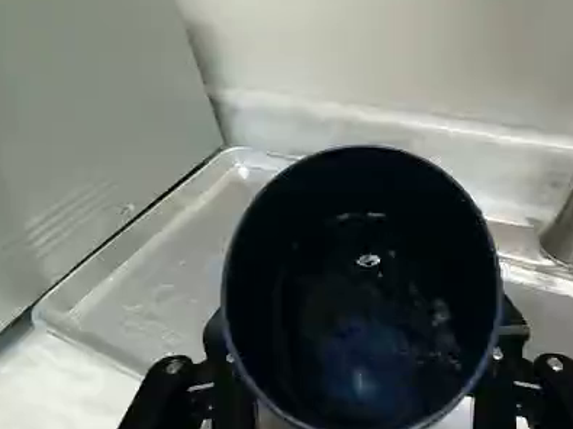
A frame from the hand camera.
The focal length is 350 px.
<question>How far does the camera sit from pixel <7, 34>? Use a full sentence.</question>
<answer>Pixel <7, 34> appears at a camera distance of 31.7 centimetres.</answer>
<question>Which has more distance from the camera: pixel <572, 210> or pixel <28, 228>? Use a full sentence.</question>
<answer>Comparing pixel <28, 228> with pixel <572, 210>, the object at greater depth is pixel <28, 228>.</answer>
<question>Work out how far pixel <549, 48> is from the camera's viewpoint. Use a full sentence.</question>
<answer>Pixel <549, 48> has a depth from the camera of 30.4 centimetres.</answer>
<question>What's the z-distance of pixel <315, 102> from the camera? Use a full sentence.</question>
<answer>Pixel <315, 102> is at a depth of 48.6 centimetres.</answer>
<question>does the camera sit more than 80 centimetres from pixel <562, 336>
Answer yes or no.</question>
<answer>No.</answer>
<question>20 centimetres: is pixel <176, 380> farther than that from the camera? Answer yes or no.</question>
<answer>No.</answer>
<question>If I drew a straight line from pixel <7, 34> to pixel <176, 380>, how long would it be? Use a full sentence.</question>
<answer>Between pixel <7, 34> and pixel <176, 380>, the distance is 33.1 centimetres.</answer>
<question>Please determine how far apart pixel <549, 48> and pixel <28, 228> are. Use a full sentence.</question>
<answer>Measured in 3D, the distance from pixel <549, 48> to pixel <28, 228> is 54.1 centimetres.</answer>
